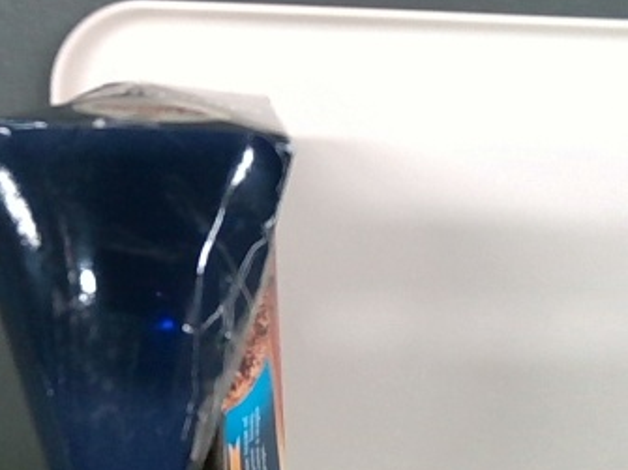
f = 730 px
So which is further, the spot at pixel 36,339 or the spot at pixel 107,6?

The spot at pixel 107,6.

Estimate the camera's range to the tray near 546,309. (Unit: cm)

About 30.9 cm.

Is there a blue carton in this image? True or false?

True.

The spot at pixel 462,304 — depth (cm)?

About 30.3 cm.

